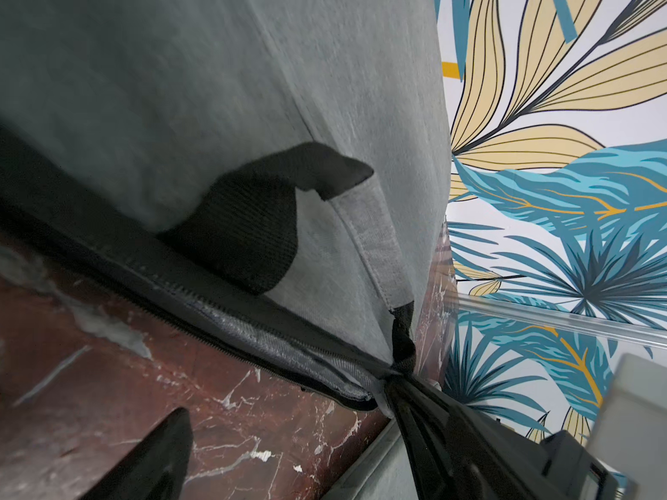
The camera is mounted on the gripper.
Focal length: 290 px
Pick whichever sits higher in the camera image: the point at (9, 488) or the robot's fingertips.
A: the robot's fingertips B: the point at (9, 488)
A
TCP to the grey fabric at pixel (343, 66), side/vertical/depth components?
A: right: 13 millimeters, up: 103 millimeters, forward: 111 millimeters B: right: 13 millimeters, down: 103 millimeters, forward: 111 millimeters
A
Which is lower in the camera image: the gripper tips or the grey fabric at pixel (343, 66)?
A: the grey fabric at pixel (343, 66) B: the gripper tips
B
